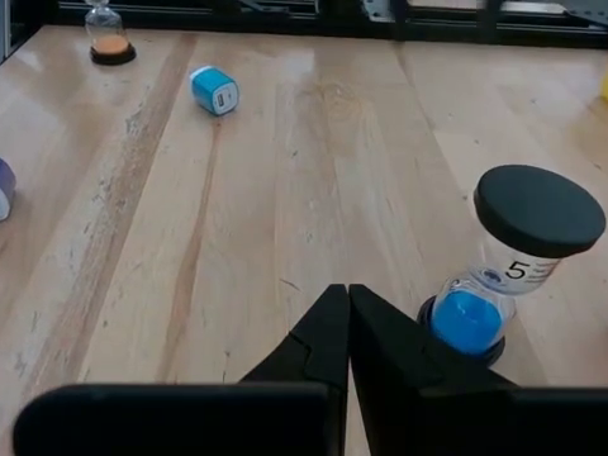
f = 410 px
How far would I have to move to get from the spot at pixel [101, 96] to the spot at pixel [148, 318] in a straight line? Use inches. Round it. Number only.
10

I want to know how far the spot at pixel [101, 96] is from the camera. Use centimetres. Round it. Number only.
38

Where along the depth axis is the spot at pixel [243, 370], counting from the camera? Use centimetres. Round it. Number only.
21

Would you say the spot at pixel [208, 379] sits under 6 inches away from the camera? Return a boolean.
false

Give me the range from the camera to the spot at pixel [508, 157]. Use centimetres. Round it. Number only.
35

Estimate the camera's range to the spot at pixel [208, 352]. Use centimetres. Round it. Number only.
21

